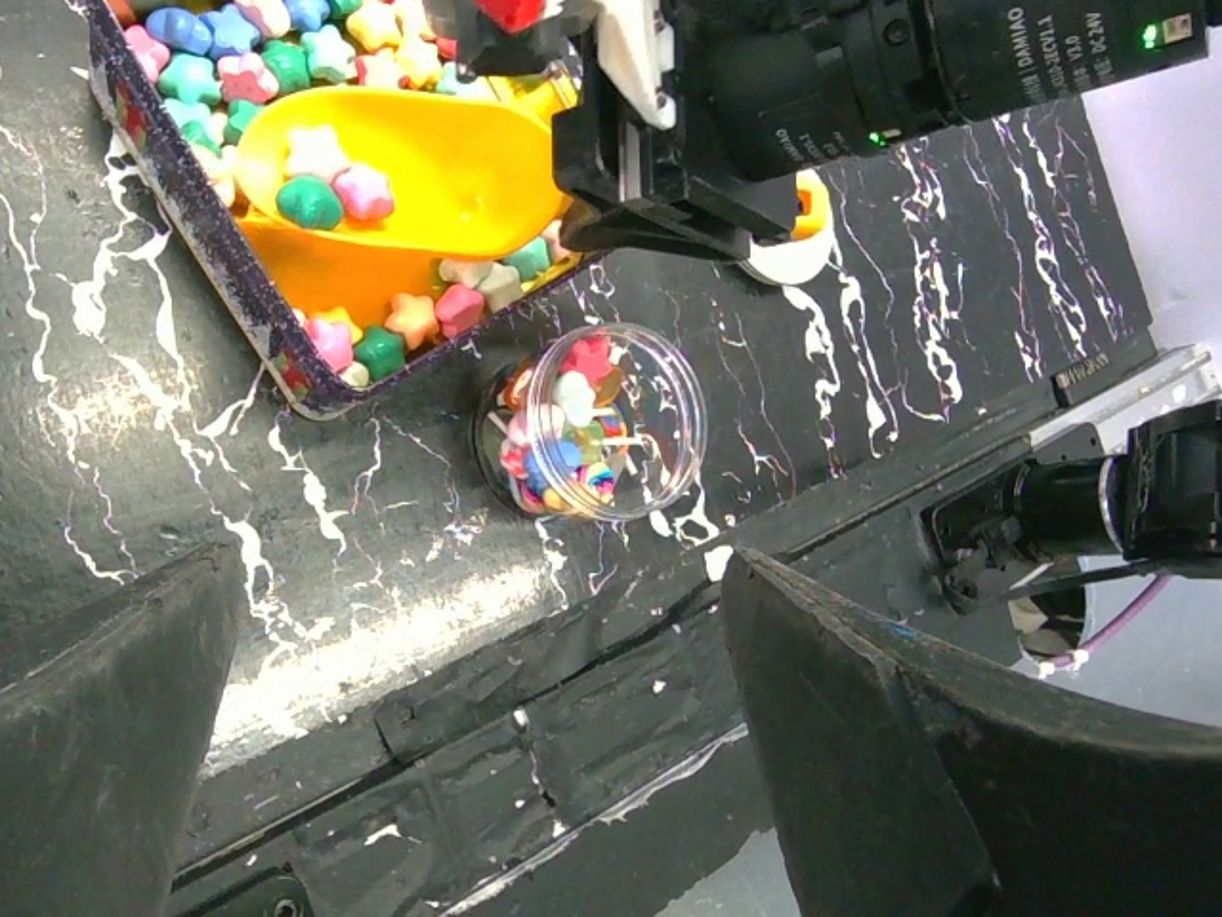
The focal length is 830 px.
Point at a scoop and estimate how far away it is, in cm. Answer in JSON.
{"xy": [457, 151], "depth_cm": 32.6}
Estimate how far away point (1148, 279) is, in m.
0.673
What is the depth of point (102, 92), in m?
0.315
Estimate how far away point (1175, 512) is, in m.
0.435
